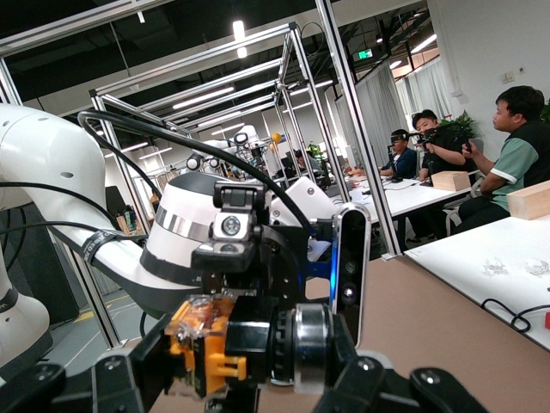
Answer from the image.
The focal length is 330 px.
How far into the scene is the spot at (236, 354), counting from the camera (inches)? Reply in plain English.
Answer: The z-distance from the camera to the spot at (236, 354) is 5.4 in.
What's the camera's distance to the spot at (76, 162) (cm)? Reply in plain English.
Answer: Measured from the camera, the spot at (76, 162) is 40.8 cm away.
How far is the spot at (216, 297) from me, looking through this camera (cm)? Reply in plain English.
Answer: Relative to the camera, the spot at (216, 297) sits at a depth of 16.4 cm.
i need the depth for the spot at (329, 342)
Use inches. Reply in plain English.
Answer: From the viewpoint of this photo, the spot at (329, 342) is 5.2 in away.
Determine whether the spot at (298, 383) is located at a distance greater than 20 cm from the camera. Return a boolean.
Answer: false
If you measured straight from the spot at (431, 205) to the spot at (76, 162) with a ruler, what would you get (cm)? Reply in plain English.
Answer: The 3D distance between the spot at (431, 205) and the spot at (76, 162) comes to 199.8 cm.
